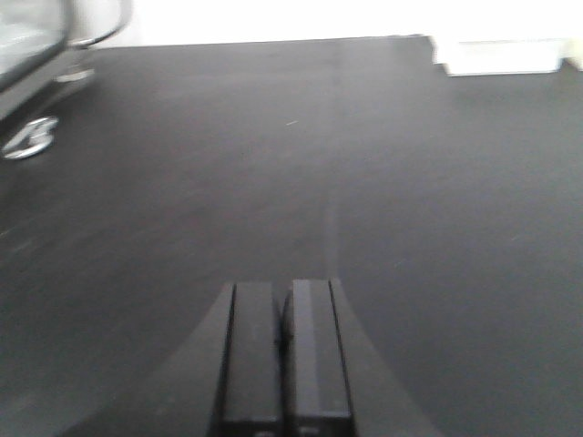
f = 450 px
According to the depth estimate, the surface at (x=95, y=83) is 69.2 centimeters from the camera.
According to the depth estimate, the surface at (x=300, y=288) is 10.6 centimeters from the camera.
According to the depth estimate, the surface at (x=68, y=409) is 25.3 centimeters from the camera.
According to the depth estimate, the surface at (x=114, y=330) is 29.5 centimeters from the camera.
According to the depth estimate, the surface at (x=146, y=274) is 33.6 centimeters from the camera.
